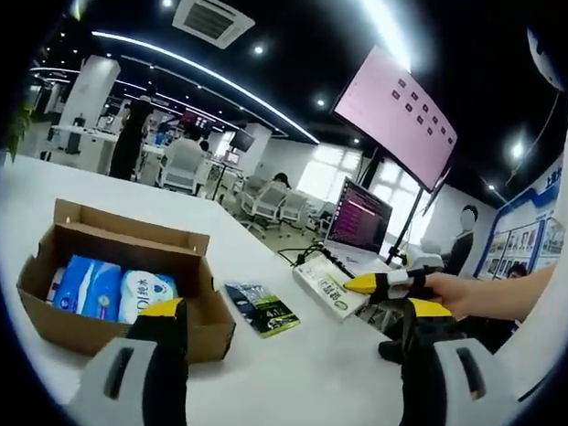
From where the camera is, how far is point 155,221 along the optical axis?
50.7 centimetres

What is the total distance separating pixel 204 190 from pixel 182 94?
3486mm

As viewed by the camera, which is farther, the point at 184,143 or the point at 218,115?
the point at 218,115

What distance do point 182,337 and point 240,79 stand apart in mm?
4595

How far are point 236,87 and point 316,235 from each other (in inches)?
158.91

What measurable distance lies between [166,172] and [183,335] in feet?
7.797

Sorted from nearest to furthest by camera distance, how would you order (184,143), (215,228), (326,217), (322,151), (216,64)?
(215,228) < (184,143) < (216,64) < (326,217) < (322,151)

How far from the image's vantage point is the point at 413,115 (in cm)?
55.0

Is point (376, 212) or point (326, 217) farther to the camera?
point (326, 217)

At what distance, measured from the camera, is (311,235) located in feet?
15.767

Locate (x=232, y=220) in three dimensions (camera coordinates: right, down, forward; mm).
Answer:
(-239, 35, 879)

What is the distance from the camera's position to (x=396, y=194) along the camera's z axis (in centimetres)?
406.5

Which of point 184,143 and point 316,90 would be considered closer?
point 184,143

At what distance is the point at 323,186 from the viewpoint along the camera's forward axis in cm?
525.3

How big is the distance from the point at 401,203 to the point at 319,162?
103.84 inches

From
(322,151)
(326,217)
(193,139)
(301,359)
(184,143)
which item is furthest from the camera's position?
(322,151)

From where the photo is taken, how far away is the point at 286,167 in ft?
19.912

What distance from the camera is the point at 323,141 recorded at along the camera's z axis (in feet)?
17.967

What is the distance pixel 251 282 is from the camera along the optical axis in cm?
45.0

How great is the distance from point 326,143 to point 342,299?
5809 millimetres

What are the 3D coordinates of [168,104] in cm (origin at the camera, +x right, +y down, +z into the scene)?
(-376.4, -351.3, 469.4)

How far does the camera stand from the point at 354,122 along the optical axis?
55.2 cm

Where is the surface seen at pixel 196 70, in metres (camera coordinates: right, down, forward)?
(-2.126, -3.381, 3.301)
